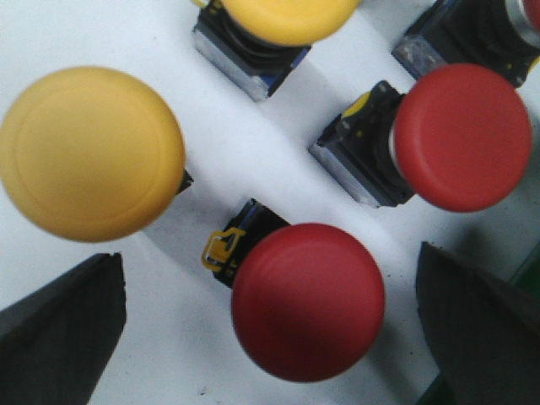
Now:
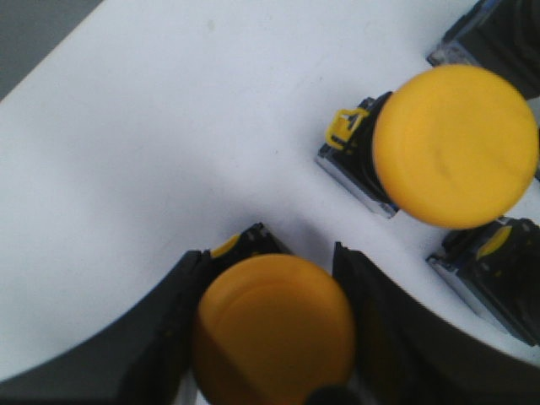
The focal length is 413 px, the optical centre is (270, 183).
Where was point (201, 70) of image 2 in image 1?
out of view
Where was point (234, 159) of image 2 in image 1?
[109, 43]
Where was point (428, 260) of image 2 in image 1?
[309, 149]
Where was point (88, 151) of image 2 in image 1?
out of view
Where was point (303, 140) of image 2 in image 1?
[182, 26]
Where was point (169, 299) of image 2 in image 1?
on the gripper
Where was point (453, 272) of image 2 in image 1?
[324, 146]
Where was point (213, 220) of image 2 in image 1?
hidden
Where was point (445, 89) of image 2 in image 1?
out of view
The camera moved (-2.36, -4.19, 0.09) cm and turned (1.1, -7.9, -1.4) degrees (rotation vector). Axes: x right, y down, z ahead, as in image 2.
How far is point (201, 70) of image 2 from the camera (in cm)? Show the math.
In image 1: out of view, so can't triangulate
Estimated depth ≈ 16.6 cm
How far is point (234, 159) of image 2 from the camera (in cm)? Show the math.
In image 1: (109, 43)
Lens distortion: small
Without the rotation = (109, 43) rotated by (-1.1, 7.9, 1.4) degrees = (176, 54)
Parallax in y = 54 - 159 = -105 px
Pixels from centre = 54 - 183 = -129 px
Depth = (focal length * move down - pixels from centre * move ahead) / parallax = (413 * (-4.19) - (-129) * 0.09) / (-105) = (-1730.47 - (-11.61)) / (-105) = -1718.86 / (-105) = 16.4 cm
